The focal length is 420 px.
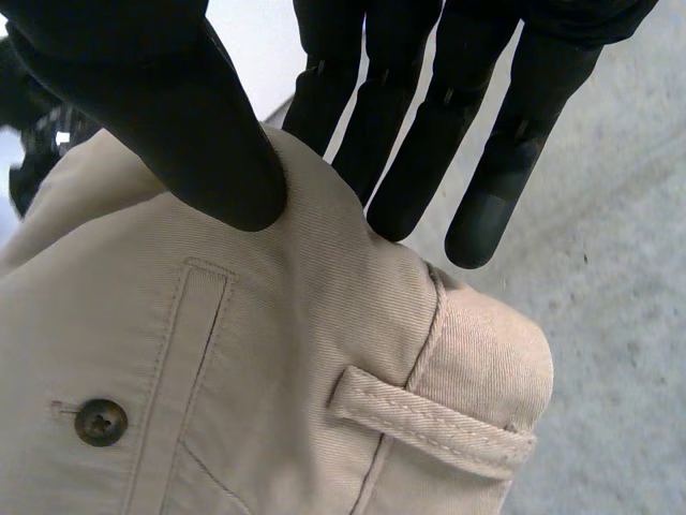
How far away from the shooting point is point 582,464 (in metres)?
0.540

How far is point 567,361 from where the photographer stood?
0.570 metres

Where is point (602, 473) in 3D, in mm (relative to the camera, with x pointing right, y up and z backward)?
(332, -276, -526)

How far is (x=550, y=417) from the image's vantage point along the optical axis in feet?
1.863

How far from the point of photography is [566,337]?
1.892ft

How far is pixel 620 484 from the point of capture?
51.8 centimetres

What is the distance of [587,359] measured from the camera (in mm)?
559

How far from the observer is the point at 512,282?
24.73 inches

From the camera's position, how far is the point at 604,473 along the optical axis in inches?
20.69

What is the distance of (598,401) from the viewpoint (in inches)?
21.38
